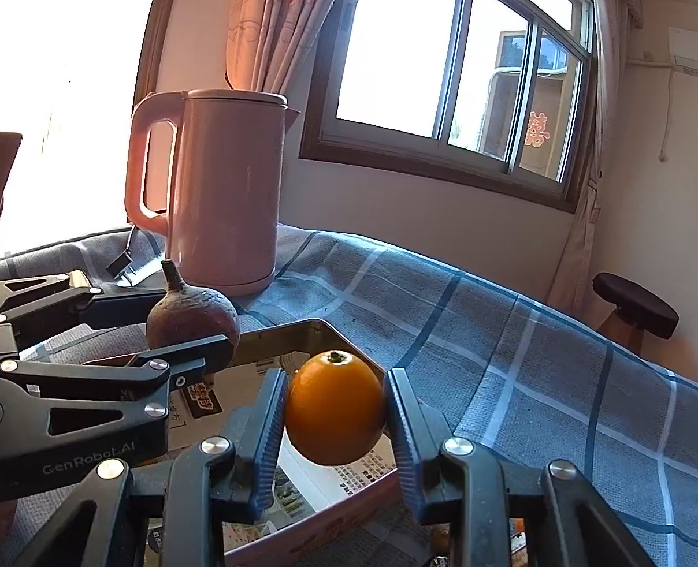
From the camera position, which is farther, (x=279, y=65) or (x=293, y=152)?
(x=293, y=152)

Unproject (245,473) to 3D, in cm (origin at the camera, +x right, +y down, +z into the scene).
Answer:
(-2.3, 4.4, 7.0)

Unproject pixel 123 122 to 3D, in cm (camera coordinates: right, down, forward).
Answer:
(-67.4, -49.2, 83.4)

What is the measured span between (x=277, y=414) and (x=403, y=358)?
0.255 metres

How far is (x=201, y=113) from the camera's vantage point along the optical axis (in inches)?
12.30

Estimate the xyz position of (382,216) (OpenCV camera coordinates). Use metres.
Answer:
(0.129, -0.258, 1.346)

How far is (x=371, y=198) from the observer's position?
129.2 cm

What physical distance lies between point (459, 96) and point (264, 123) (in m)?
1.352

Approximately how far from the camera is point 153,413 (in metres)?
0.095

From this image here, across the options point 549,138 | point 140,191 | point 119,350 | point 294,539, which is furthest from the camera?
point 549,138

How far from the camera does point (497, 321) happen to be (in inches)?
14.41

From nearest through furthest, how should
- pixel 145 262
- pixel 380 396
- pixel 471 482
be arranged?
pixel 471 482 → pixel 380 396 → pixel 145 262

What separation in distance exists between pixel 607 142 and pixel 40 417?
2560mm

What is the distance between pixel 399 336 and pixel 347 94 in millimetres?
1086

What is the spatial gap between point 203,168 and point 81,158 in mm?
860

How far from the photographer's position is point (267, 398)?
9.9 cm

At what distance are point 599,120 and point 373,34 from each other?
155.3cm

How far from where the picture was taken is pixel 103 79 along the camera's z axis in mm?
737

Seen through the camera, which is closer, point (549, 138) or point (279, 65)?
point (279, 65)

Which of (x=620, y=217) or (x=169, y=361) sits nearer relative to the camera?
(x=169, y=361)

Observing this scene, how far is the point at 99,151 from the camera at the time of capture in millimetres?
834

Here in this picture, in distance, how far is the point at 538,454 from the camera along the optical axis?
0.239 metres

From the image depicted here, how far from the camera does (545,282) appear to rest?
2.113 metres
